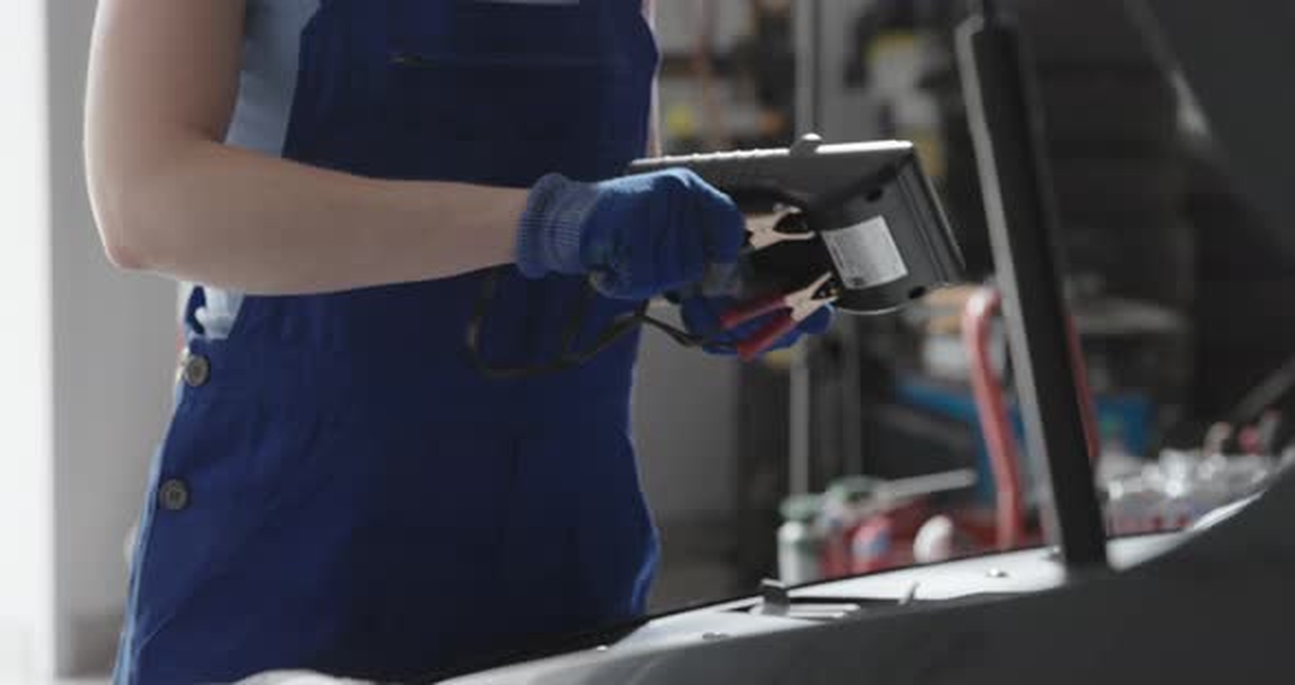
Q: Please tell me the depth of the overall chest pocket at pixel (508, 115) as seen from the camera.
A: 157.6 centimetres
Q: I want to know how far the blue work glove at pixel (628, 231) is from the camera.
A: 143.9 centimetres
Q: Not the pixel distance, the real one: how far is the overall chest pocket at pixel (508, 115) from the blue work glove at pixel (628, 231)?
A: 17.9 centimetres
